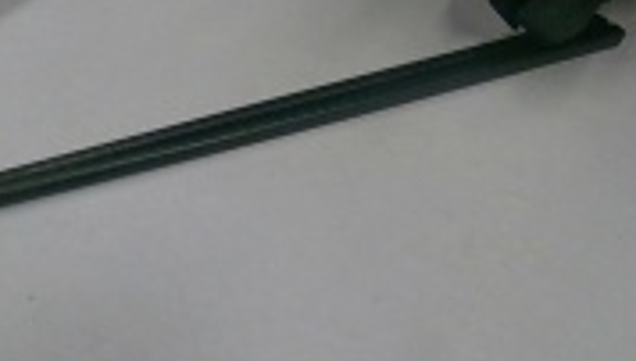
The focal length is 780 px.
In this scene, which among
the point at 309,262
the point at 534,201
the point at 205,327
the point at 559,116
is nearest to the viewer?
the point at 205,327

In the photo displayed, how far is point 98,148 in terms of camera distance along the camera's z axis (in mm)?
194

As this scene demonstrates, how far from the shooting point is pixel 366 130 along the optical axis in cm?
22.6

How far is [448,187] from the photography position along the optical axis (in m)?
0.215

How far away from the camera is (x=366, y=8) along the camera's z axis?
0.898ft

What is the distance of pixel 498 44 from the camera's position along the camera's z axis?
266 mm

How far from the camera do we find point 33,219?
176 millimetres

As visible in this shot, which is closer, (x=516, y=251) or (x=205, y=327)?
(x=205, y=327)

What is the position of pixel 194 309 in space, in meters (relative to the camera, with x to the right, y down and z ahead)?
(-0.027, 0.028, 0.168)

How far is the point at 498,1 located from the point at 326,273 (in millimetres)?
122

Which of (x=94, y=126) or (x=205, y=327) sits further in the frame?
(x=94, y=126)

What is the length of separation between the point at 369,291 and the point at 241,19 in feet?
0.365

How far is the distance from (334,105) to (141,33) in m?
0.063

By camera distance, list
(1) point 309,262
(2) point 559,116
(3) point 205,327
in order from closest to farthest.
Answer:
(3) point 205,327
(1) point 309,262
(2) point 559,116

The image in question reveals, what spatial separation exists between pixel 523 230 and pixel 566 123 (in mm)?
53

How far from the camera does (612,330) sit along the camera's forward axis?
191 mm

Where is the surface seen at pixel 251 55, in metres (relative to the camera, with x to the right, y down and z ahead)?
(-0.021, -0.038, 0.241)

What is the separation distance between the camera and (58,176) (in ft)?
0.606

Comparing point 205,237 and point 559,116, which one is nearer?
point 205,237

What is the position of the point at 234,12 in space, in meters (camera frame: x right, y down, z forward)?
(-0.028, -0.054, 0.257)

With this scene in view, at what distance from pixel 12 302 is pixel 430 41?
165 mm

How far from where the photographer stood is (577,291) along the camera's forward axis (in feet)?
0.649

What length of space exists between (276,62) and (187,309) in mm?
98
